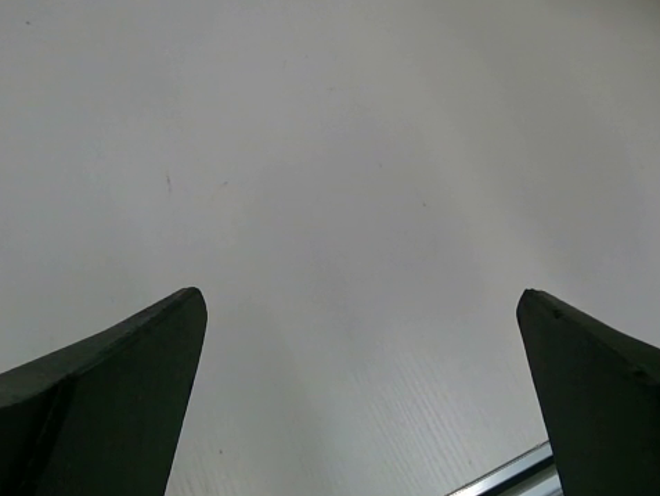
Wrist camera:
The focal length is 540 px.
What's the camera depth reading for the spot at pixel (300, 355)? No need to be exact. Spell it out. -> four hundred twenty-four millimetres
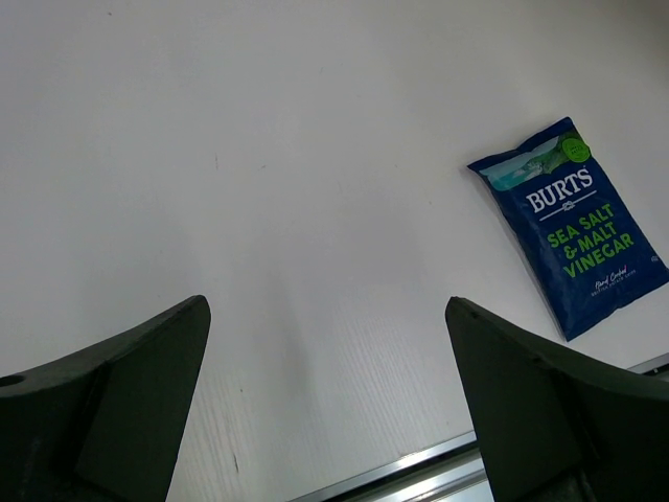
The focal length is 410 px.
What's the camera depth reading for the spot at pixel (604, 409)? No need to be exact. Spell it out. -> sixty-five millimetres
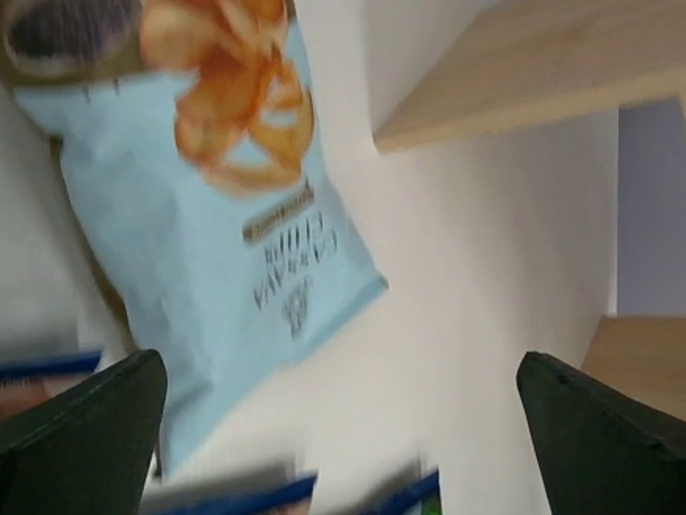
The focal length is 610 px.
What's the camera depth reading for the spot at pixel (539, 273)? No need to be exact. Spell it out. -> six hundred fifteen millimetres
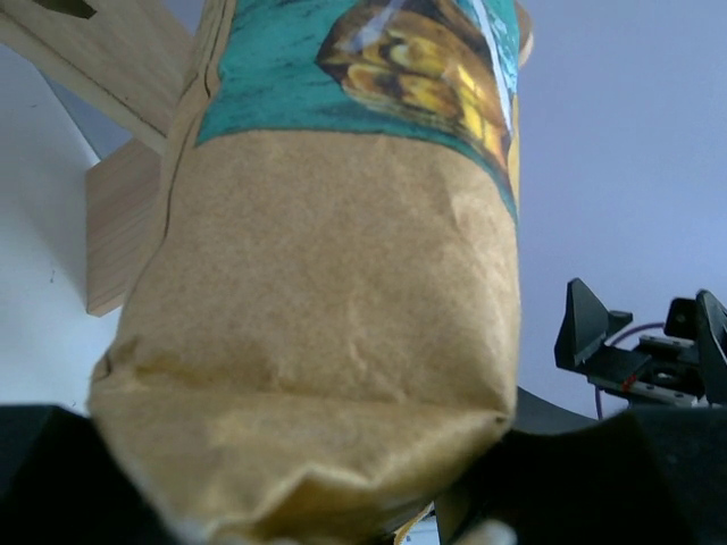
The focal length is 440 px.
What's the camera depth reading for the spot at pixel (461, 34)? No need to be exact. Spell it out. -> ninety-four millimetres
